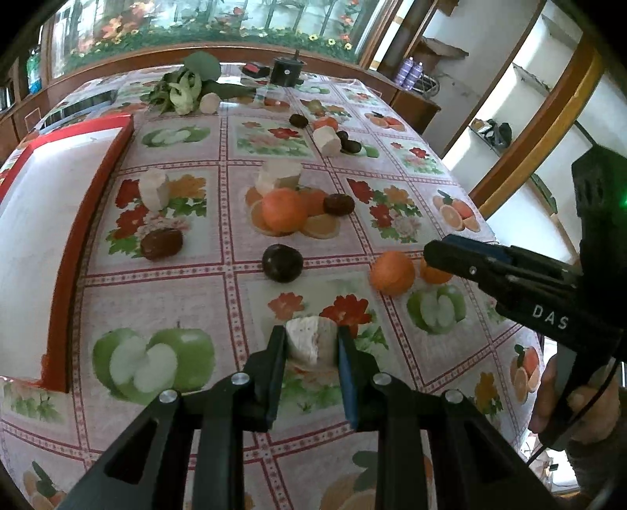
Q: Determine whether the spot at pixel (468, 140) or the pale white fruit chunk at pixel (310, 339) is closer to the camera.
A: The pale white fruit chunk at pixel (310, 339).
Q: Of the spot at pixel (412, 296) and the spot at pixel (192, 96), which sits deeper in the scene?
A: The spot at pixel (192, 96).
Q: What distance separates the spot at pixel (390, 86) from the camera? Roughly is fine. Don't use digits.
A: Forty inches.
